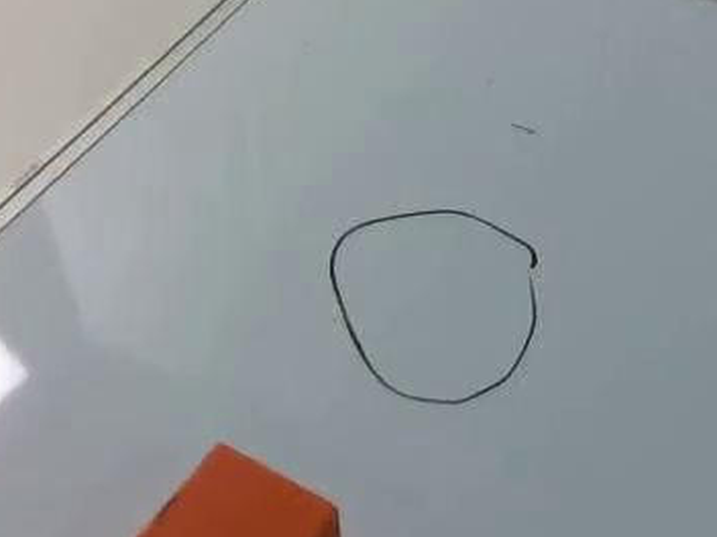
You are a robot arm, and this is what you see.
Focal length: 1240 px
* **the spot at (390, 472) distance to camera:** 47.8 cm
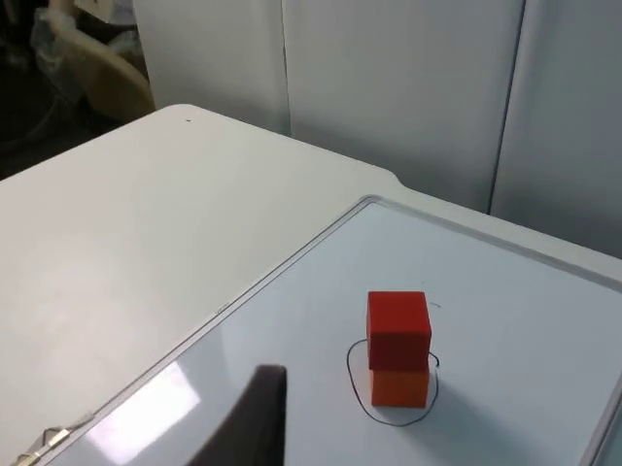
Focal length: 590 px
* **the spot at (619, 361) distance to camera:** 58.7 cm
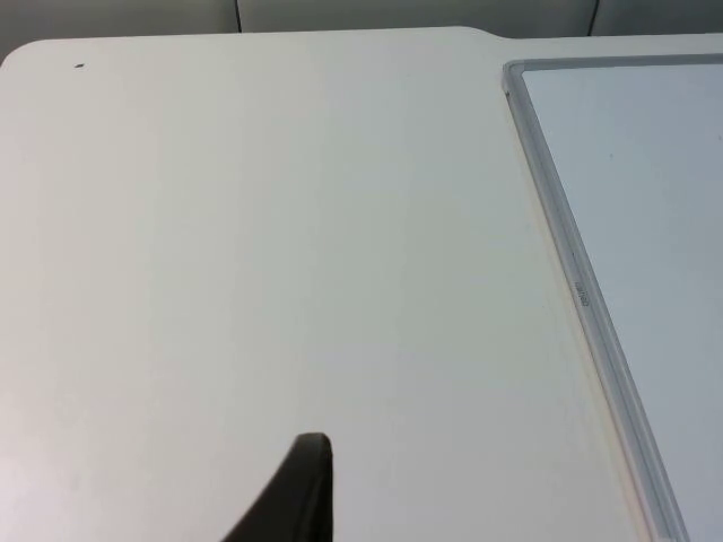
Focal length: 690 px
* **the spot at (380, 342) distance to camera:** 47.0 cm
